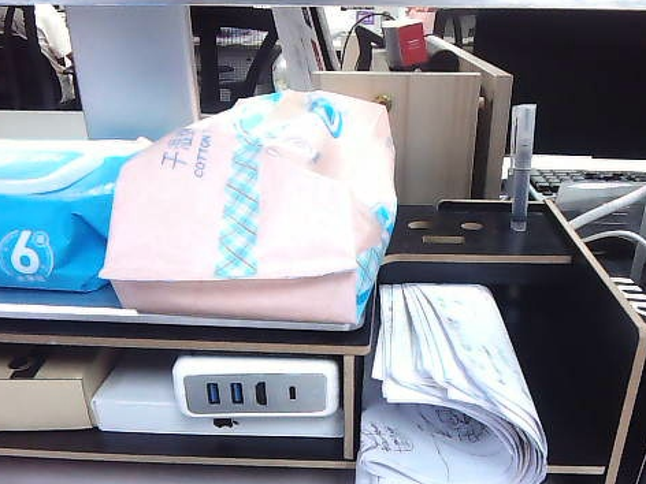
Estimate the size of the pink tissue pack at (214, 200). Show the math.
Actual size ~ 13.7 cm
Endpoints: (115, 193), (395, 213)
Size in the image = sqrt((395 - 115)**2 + (213 - 193)**2) = 281 px
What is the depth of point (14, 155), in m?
0.337
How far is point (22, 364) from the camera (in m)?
0.322
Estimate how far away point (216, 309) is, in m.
0.272
